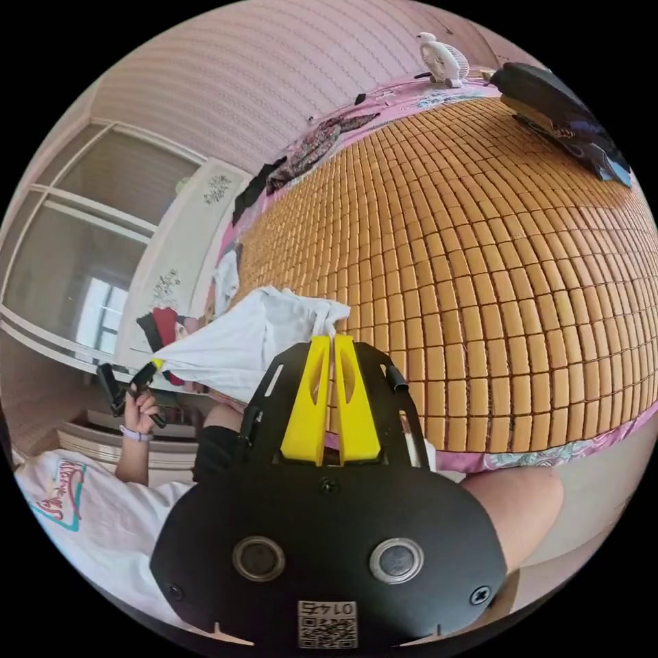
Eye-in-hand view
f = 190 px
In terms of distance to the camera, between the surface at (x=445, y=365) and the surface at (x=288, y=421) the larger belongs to the surface at (x=445, y=365).
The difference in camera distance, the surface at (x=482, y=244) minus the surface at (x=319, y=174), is -34 cm.
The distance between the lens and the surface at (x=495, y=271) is 16 cm.
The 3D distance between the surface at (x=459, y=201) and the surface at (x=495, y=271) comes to 13 cm.
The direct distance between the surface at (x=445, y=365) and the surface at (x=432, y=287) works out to 10 cm.
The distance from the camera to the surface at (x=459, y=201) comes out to 20 cm.
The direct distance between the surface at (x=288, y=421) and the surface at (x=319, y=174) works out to 73 cm.
